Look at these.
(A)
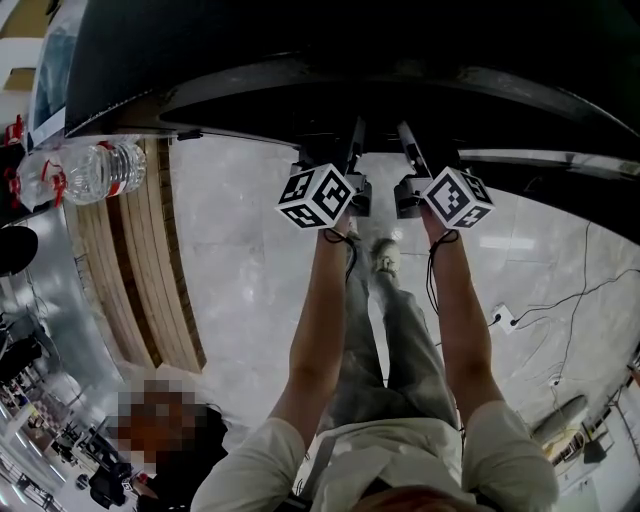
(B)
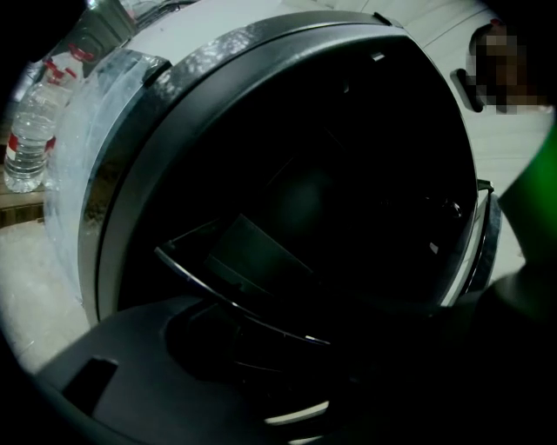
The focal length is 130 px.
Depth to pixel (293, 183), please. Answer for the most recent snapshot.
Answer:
340 millimetres from the camera.
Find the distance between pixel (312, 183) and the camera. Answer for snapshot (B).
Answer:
Looks like 348 millimetres.
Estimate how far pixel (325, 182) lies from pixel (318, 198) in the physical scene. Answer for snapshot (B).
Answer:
About 49 millimetres.
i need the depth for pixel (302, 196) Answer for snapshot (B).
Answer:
Roughly 351 millimetres from the viewpoint.
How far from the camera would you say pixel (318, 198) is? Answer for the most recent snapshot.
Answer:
It's 359 millimetres away.
